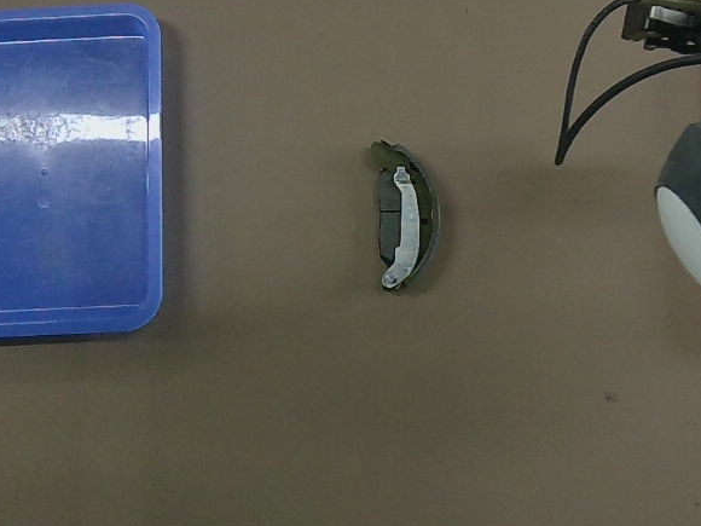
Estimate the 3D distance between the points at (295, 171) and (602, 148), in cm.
32.1
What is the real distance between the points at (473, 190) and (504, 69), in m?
0.134
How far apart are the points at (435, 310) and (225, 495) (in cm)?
27.6
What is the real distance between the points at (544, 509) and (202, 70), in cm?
57.1
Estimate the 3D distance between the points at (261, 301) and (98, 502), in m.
0.249
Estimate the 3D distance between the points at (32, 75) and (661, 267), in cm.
68.9
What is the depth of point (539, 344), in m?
0.843
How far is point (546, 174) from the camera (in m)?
0.857
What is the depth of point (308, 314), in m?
0.844
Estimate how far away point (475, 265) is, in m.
0.848
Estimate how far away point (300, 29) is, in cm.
87.9
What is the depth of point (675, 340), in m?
0.843
